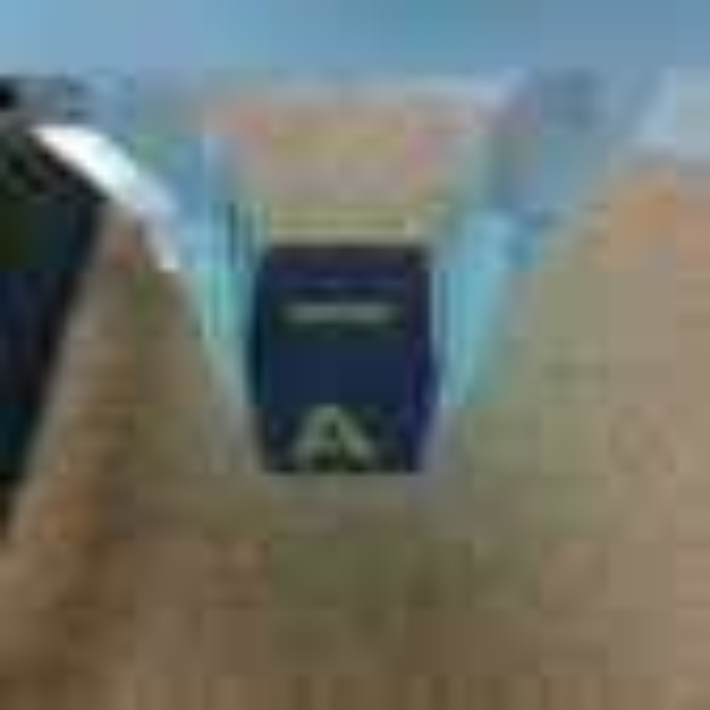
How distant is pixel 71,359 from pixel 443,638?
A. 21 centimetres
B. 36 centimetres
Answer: A.
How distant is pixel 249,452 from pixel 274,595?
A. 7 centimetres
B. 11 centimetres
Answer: A.
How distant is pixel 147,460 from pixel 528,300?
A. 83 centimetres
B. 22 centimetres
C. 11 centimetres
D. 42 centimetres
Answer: B.
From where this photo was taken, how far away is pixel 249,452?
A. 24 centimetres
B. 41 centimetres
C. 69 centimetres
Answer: B.
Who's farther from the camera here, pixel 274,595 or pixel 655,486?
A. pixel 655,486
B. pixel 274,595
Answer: A.
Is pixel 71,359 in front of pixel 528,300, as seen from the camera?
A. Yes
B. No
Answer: A.
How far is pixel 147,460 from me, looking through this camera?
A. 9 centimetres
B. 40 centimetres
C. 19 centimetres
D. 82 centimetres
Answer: B.
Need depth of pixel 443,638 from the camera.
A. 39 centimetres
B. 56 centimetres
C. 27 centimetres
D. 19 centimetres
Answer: A.
